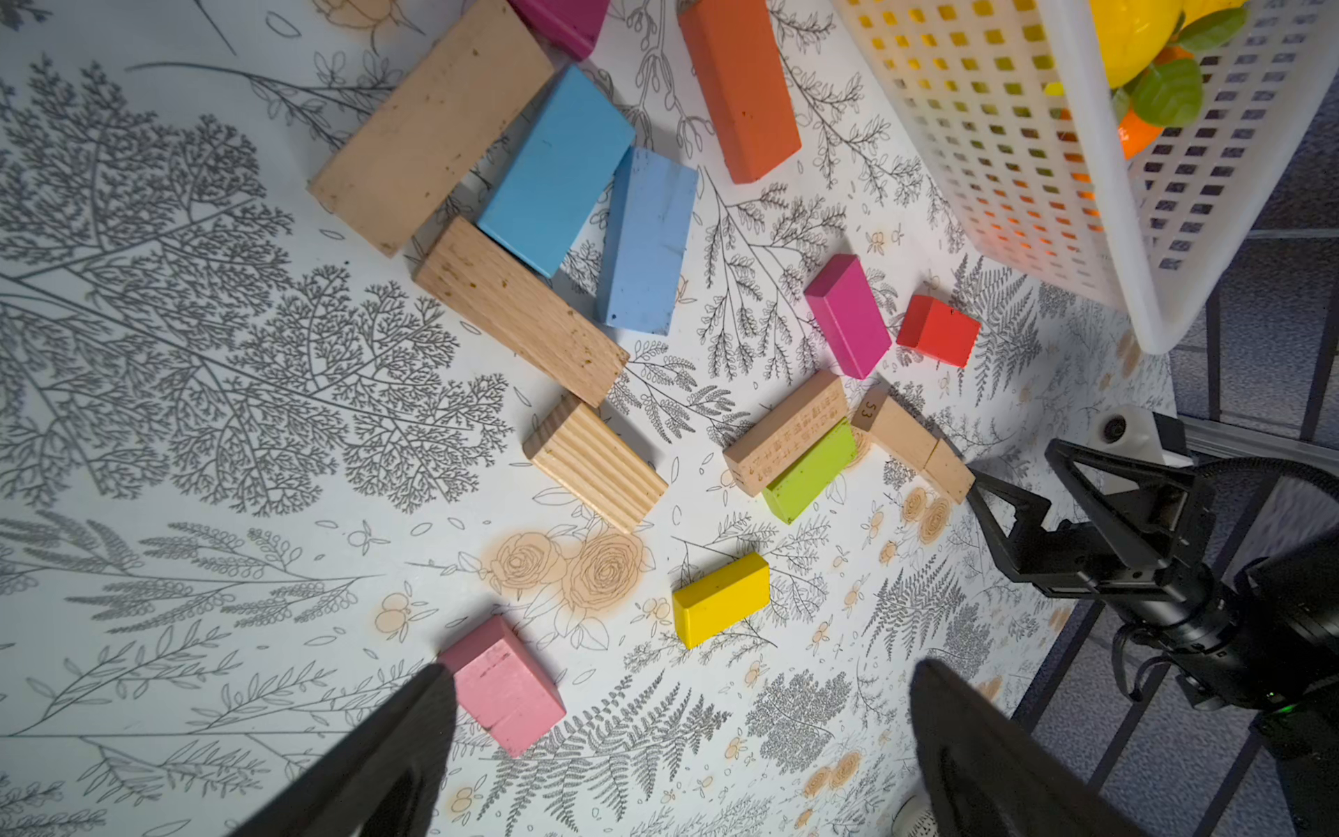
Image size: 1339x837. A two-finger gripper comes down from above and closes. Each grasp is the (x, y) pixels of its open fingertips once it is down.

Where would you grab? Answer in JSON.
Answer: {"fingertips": [[660, 632], [771, 559]]}

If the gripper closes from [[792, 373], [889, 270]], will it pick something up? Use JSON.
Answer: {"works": false, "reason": "blocked"}

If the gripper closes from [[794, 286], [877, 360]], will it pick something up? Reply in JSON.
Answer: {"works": true}

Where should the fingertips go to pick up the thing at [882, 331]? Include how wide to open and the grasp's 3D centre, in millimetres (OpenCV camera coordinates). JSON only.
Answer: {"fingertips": [[811, 344], [849, 246]], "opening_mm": 50, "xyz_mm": [81, -59, 247]}

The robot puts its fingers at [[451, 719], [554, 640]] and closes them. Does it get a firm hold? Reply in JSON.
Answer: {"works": true}

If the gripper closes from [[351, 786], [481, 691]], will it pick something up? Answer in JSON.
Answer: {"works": false, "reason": "finger_hits_object"}

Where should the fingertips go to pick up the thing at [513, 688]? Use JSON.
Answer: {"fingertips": [[451, 721], [554, 641]]}

